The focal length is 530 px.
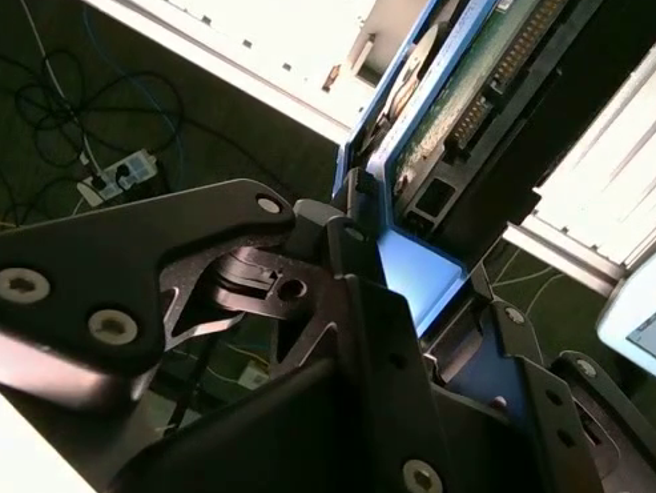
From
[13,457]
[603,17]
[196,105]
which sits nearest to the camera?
[13,457]

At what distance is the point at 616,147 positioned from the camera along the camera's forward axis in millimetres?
483

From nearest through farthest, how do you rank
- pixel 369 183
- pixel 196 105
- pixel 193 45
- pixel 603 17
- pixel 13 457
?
pixel 13 457 < pixel 603 17 < pixel 369 183 < pixel 193 45 < pixel 196 105

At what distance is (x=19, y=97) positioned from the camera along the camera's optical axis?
1.378 meters

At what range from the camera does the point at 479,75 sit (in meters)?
0.120

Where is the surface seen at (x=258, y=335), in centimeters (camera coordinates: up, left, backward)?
(-27.2, 21.1, -161.8)

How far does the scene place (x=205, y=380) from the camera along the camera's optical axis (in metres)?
1.730

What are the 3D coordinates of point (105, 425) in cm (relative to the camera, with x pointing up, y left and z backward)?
(-2.3, 2.9, -6.9)

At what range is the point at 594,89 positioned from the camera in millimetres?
111

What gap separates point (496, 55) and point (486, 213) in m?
0.036

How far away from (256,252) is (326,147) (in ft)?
4.211

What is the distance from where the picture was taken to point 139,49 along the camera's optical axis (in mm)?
1300

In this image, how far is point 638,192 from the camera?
0.500 metres

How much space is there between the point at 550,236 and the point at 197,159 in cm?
107.0

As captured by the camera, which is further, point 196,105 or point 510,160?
point 196,105

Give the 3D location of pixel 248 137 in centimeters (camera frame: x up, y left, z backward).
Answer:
(27.7, 20.3, -137.1)

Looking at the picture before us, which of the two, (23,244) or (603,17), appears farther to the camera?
(603,17)

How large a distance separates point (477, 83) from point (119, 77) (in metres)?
1.386

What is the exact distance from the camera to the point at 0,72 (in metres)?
1.353

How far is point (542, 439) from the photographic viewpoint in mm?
85

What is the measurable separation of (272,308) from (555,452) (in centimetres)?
6.1

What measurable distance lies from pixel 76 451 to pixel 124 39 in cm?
140.9

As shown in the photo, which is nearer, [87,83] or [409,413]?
[409,413]
